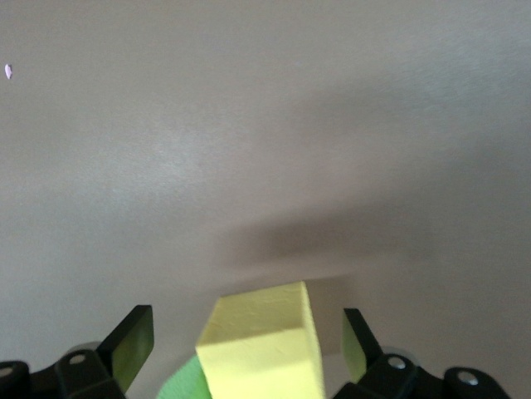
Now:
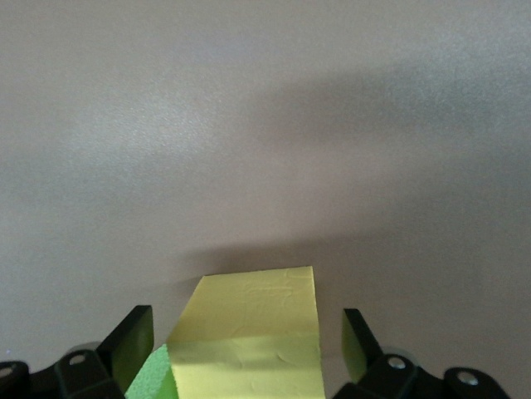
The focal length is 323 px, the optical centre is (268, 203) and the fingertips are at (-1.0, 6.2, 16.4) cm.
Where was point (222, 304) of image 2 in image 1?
[235, 316]
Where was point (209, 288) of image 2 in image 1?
[225, 306]
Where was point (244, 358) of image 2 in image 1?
[254, 354]
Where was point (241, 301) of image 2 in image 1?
[249, 312]
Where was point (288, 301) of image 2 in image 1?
[284, 309]
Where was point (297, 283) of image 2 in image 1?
[291, 295]
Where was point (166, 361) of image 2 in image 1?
[197, 362]
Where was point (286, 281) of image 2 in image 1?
[283, 294]
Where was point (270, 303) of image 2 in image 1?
[270, 312]
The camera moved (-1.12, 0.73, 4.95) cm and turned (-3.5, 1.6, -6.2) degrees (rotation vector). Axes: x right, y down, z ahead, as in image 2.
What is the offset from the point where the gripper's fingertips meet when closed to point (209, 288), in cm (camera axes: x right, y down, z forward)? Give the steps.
In image 1: (225, 306)
Lens distortion: small
Corrected for the turn = (225, 306) rotated by (3.5, -1.6, 6.2) degrees = (207, 279)
Disparity in y = 279 - 288 = -9 px, too small to triangulate
Depth ~ 17.3 cm
Right of the camera = (x - centre x) * depth / focal length = (209 - 268) * 17.3 / 323 = -3.2 cm
Down from the camera = (y - centre y) * depth / focal length = (288 - 203) * 17.3 / 323 = 4.6 cm
From the fingertips = (right, down, depth) - fingertips = (-3.2, 4.6, 17.3) - (-1.0, 6.2, 16.4) = (-2.2, -1.6, 0.9) cm
Between the fingers? maybe
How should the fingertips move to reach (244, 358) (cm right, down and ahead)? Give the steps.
In image 1: (254, 354)
Lens distortion: small
Corrected for the turn = (254, 354) rotated by (3.5, -1.6, 6.2) degrees = (231, 328)
Disparity in y = 328 - 358 = -30 px
Pixels from centre = 328 - 203 = 125 px
Depth = (focal length * move down - pixels from centre * move ahead) / disparity = (323 * 0.73 - 125 * 4.95) / (-30) = (235.79 - 618.75) / (-30) = -382.96 / (-30) = 12.8 cm
Right of the camera = (x - centre x) * depth / focal length = (244 - 268) * 12.8 / 323 = -1.0 cm
Down from the camera = (y - centre y) * depth / focal length = (358 - 203) * 12.8 / 323 = 6.1 cm
From the fingertips = (right, down, depth) - fingertips = (-1.0, 6.1, 12.8) - (-1.0, 6.2, 16.4) = (0.0, -0.1, -3.6) cm
Between the fingers? maybe
